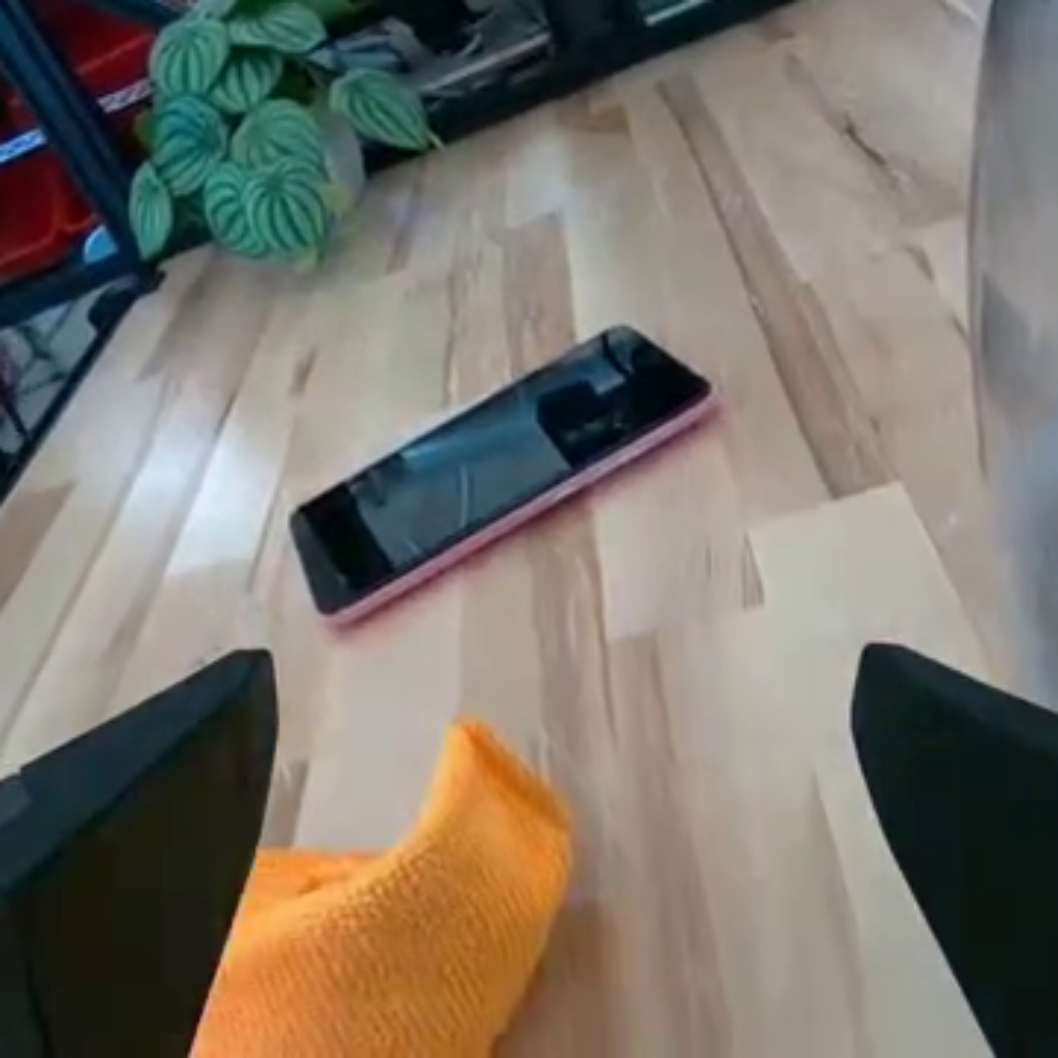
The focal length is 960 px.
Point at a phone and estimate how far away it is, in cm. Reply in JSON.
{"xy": [612, 401], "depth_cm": 34.9}
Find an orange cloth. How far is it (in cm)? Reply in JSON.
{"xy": [383, 953], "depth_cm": 18.0}
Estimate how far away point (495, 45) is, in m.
0.694
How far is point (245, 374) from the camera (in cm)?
51.4
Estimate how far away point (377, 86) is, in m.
0.578
